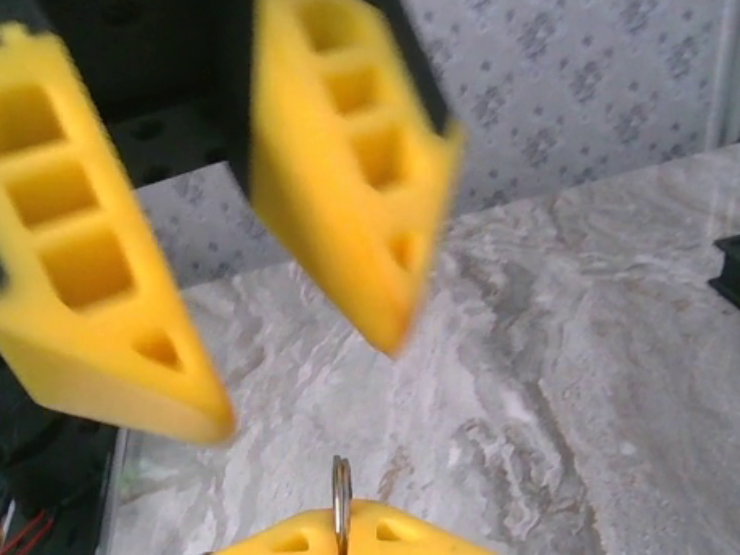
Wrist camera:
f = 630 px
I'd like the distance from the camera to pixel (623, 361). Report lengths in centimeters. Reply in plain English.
From the viewpoint of this photo, pixel (623, 361) is 49.5 centimeters away.
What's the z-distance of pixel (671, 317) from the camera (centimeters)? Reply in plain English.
Measured from the camera, pixel (671, 317) is 52.8 centimeters away.
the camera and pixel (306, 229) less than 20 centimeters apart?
Yep
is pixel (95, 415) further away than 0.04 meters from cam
Yep
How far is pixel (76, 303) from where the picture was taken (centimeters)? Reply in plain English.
The camera is separated from pixel (76, 303) by 9.1 centimeters.
